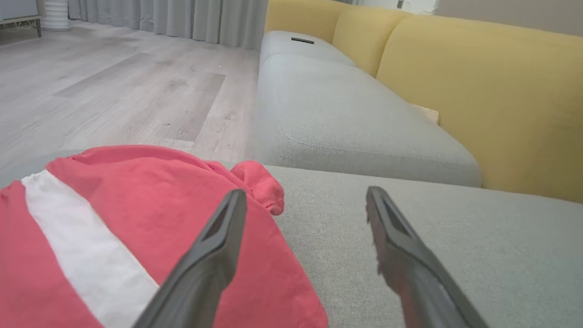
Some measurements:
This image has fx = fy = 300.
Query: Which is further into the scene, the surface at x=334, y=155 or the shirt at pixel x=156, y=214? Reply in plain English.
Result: Ranking the surface at x=334, y=155 and the shirt at pixel x=156, y=214 by depth, the farther comes out as the surface at x=334, y=155.
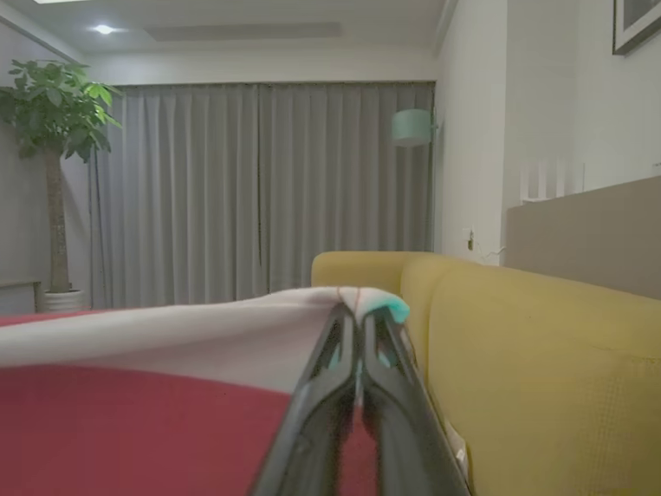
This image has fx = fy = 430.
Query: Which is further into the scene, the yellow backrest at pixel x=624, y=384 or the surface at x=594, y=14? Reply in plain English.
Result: Ranking the yellow backrest at pixel x=624, y=384 and the surface at x=594, y=14 by depth, the farther comes out as the surface at x=594, y=14.
